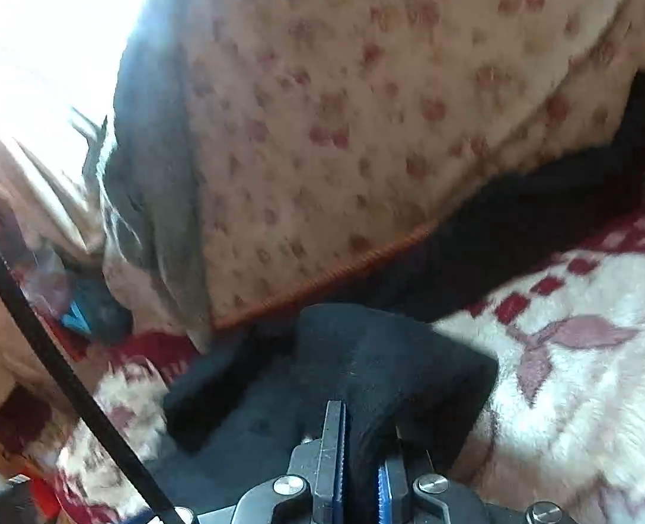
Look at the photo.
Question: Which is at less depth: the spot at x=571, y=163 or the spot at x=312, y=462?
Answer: the spot at x=312, y=462

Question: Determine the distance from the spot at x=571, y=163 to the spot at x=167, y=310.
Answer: approximately 75.3 cm

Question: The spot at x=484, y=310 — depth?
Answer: approximately 23.6 cm

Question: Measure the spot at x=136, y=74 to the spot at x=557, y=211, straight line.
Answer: approximately 64.4 cm

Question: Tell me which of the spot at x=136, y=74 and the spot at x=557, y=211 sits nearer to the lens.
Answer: the spot at x=557, y=211

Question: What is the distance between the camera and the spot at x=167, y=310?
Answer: approximately 73.8 cm

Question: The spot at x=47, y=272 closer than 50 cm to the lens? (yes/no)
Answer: no

